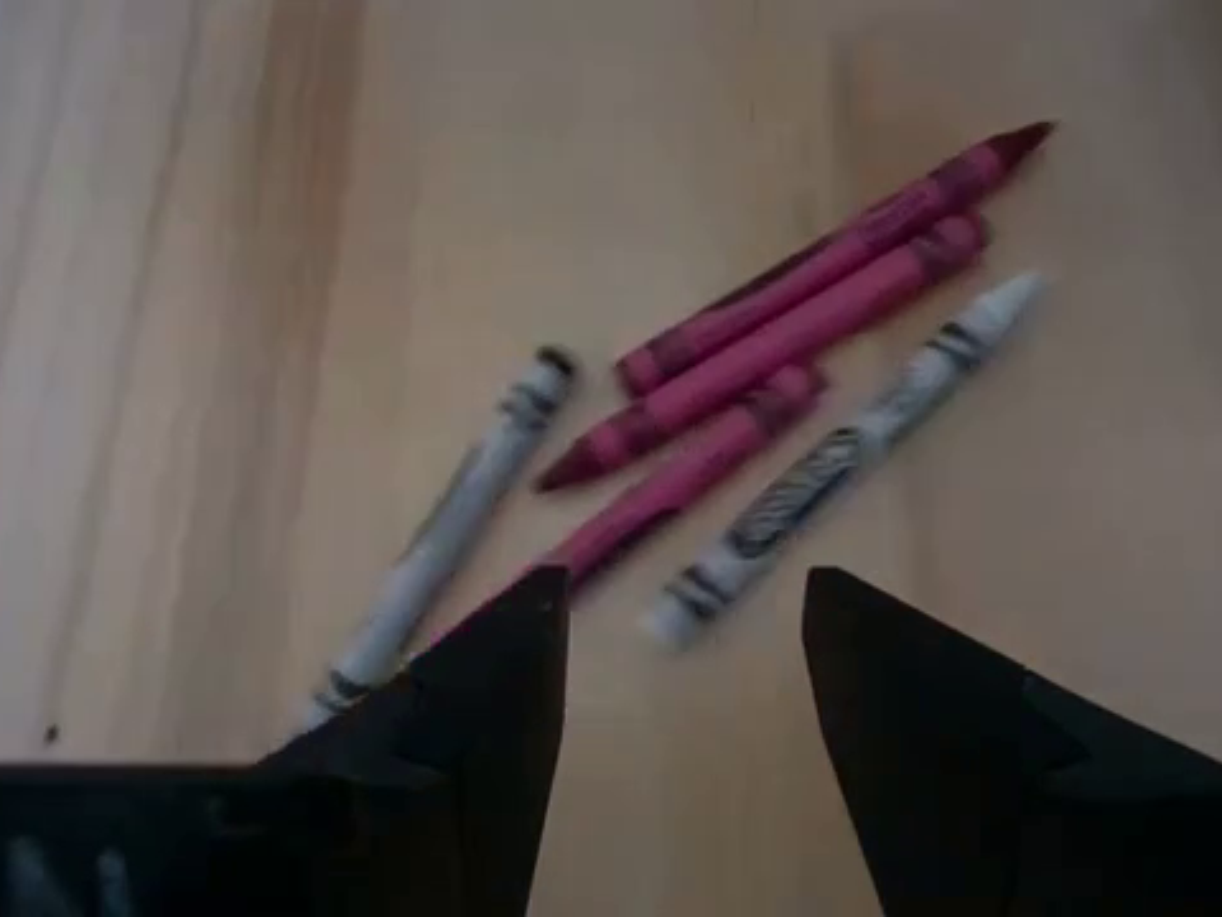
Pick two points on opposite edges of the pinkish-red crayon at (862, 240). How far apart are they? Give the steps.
Actual size ≈ 9.3 cm
Edge pixels: (622, 381), (1053, 129)
Apparent size = √((1053 − 622)² + (381 − 129)²) = 499 px
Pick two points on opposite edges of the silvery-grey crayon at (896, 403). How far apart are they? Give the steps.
Actual size ≈ 9.1 cm
Edge pixels: (656, 636), (1031, 274)
Apparent size = √((1031 − 656)² + (636 − 274)²) = 521 px
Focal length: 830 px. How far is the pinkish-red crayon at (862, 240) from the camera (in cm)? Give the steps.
Depth = focal length × actual size ÷ apparent size = 830 × 9.3 ÷ 499 = 15.5 cm
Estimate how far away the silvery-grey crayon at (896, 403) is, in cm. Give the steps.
Depth = focal length × actual size ÷ apparent size = 830 × 9.1 ÷ 521 = 14.5 cm
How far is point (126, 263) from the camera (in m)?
0.195
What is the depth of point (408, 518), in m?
0.158
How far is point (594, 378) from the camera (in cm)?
15.9
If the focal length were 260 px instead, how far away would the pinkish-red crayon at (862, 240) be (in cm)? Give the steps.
Depth = focal length × actual size ÷ apparent size = 260 × 9.3 ÷ 499 = 4.8 cm
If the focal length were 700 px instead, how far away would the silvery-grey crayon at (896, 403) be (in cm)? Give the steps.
Depth = focal length × actual size ÷ apparent size = 700 × 9.1 ÷ 521 = 12.2 cm
